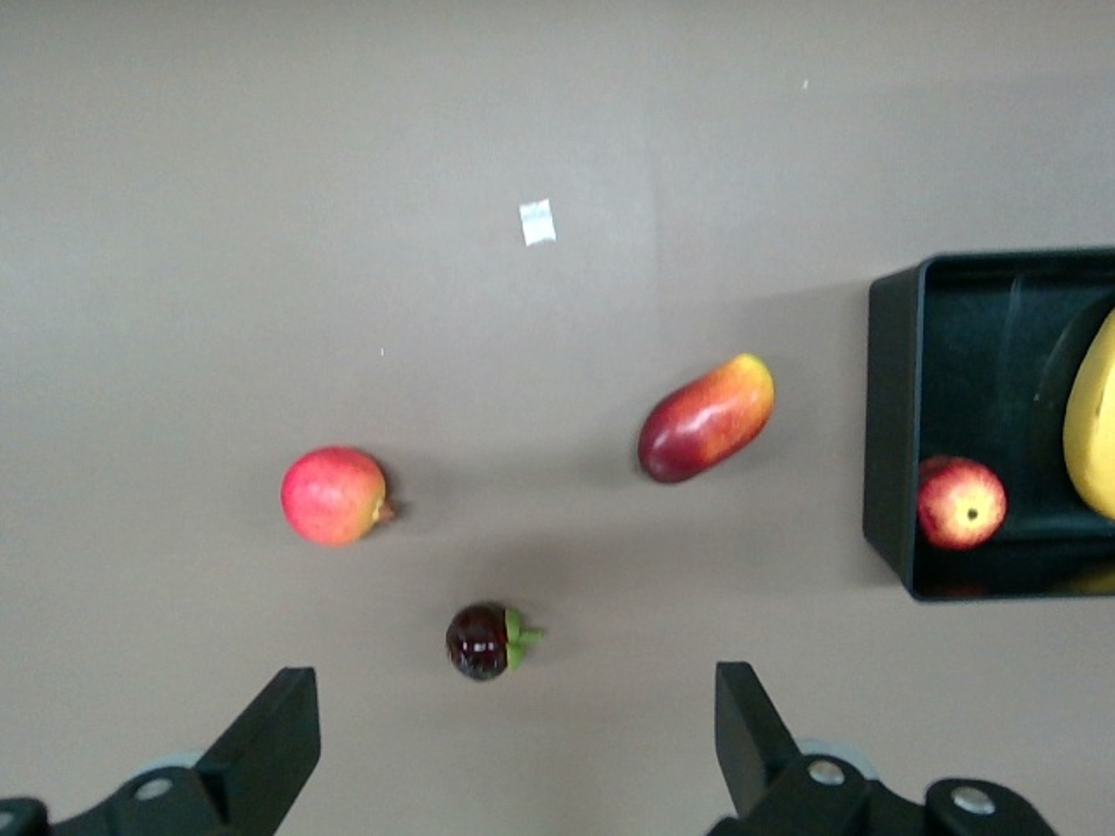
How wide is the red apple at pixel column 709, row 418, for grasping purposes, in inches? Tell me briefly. Around 2.4 in, I'd say.
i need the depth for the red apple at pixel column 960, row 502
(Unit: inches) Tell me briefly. Close to 19.8 in.
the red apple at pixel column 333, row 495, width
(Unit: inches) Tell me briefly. Looks like 3.0 in.
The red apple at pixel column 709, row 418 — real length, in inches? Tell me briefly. Probably 4.5 in.
